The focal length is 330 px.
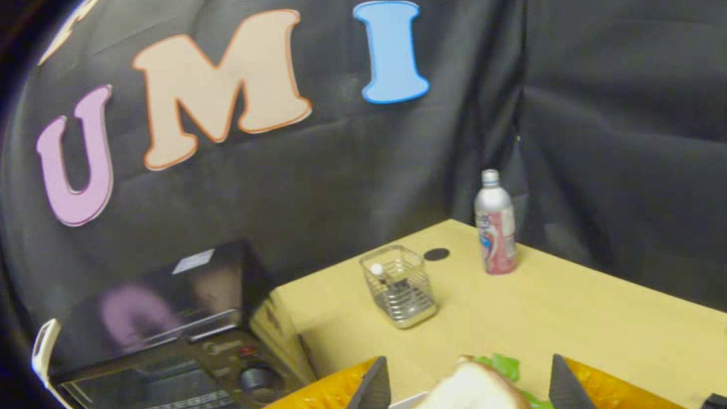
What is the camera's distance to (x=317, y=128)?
678 millimetres

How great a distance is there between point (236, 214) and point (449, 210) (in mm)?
527

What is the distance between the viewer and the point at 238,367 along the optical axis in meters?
0.196

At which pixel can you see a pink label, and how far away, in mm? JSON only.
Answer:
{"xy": [495, 223], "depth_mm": 459}

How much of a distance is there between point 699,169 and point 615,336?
53.1 centimetres

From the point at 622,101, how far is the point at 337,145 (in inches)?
26.65

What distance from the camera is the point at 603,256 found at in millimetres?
711

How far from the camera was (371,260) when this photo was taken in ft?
1.584

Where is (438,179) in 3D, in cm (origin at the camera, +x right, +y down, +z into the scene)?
(18.5, -7.4, 79.8)

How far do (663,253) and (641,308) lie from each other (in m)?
0.453

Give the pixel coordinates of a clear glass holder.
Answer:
(398,285)

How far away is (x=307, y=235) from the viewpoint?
717 mm

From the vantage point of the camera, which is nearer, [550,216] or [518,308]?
[518,308]

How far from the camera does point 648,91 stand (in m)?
0.487

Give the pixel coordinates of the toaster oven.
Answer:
(167,360)

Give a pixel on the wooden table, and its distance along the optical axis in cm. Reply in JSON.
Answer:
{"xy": [629, 331], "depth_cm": 25.6}

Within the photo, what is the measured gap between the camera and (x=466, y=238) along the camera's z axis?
2.161 ft

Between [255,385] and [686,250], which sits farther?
[686,250]

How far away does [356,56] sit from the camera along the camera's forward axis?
0.668 metres

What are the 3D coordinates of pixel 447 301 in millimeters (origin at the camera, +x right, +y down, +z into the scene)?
(119, 165, 451)

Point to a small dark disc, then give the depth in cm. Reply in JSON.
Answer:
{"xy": [436, 254], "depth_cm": 61.9}

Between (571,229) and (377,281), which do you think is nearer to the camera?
(377,281)
